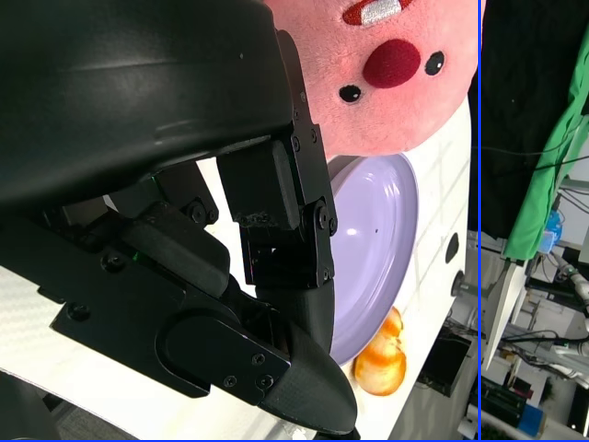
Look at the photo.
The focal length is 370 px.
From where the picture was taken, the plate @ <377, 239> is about 38.0 centimeters away.
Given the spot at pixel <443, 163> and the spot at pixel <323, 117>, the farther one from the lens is the spot at pixel <443, 163>.
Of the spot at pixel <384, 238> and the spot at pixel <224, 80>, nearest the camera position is the spot at pixel <224, 80>.
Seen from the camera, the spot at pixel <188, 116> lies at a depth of 6.4 centimeters.
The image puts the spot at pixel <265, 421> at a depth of 30.5 centimeters.
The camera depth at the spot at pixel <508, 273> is 108.1 centimeters.
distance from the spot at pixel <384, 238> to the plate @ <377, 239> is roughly 0.9 centimeters
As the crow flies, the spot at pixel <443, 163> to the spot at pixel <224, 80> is 48.4 centimeters.
